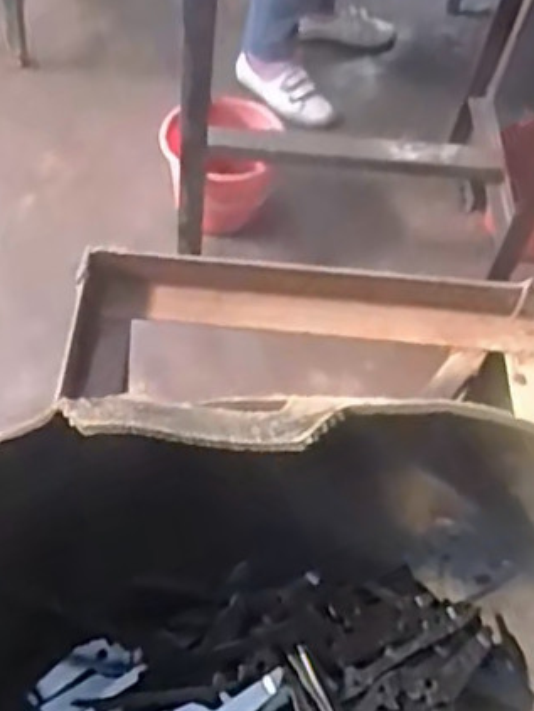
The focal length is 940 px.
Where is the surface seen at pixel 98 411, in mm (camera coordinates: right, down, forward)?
(-83, 28, 458)

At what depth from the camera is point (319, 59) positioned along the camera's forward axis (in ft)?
7.006

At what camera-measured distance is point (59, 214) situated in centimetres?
171.7

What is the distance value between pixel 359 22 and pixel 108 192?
0.780 metres

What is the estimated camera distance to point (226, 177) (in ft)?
5.198

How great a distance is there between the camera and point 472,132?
1715 mm

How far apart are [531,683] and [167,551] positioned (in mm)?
217

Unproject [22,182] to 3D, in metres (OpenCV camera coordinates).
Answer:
(-0.478, -0.339, 1.795)

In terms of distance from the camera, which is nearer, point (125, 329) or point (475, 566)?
point (475, 566)

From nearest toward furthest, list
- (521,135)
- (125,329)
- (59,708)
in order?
(59,708)
(125,329)
(521,135)

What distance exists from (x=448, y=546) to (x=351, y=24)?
1770mm

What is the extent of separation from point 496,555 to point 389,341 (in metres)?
0.248

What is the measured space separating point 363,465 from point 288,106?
157.7 centimetres

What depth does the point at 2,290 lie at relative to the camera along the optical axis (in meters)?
1.597

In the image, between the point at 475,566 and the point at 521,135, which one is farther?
the point at 521,135

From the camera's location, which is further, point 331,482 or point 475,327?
point 475,327

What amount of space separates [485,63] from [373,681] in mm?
1381

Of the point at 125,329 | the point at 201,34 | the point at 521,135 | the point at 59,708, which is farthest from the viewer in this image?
the point at 521,135

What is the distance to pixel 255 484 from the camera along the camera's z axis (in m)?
0.549

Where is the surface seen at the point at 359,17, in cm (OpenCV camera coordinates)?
(20.9, -76.7, 213.4)

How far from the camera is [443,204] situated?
5.698 feet

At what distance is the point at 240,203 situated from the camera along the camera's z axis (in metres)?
1.629

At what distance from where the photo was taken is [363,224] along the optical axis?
1.675 metres
